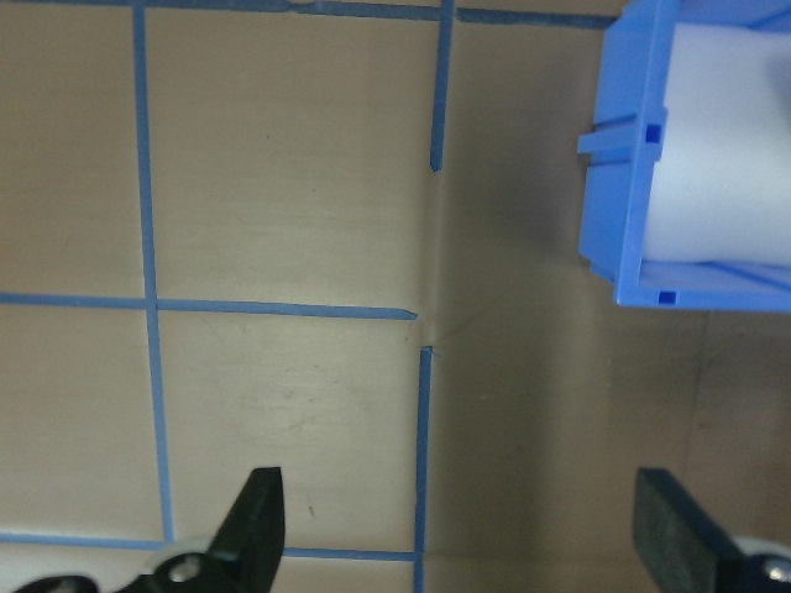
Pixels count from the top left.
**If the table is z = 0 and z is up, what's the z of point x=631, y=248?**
approx. 134 mm

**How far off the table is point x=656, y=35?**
approx. 136 mm

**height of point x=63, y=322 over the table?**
approx. 0 mm

